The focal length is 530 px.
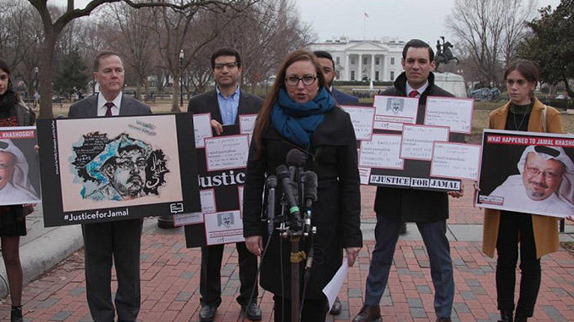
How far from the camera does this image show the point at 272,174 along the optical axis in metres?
3.10

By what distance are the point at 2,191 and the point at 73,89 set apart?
57046 millimetres

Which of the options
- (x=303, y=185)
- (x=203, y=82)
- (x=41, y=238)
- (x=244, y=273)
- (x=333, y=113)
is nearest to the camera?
(x=303, y=185)

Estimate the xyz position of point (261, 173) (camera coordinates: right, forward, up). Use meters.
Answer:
(-0.16, 3.24, -0.08)

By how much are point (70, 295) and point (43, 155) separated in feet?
6.59

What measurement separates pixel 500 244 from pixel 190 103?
8.88ft

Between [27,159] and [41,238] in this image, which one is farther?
[41,238]

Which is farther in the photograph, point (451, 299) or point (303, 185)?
point (451, 299)

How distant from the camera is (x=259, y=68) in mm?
32598

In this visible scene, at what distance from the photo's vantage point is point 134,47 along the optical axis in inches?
1794

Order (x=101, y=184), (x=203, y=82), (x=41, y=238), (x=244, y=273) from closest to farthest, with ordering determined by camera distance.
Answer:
(x=101, y=184) < (x=244, y=273) < (x=41, y=238) < (x=203, y=82)

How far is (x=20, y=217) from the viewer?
4.01 meters

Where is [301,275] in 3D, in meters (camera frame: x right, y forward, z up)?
(0.09, 3.07, -0.67)

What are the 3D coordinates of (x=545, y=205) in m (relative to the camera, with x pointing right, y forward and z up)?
(1.89, 3.88, -0.32)

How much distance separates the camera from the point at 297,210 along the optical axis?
8.01 ft

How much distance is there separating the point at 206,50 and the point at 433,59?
3183 cm

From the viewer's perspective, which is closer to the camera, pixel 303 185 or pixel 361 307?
pixel 303 185

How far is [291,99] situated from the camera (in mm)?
3078

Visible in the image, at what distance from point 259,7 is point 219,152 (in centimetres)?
2707

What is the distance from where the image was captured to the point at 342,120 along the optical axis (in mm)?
3145

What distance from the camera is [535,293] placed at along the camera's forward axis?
158 inches

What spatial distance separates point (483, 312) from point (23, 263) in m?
4.47

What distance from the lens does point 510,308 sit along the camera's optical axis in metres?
4.15
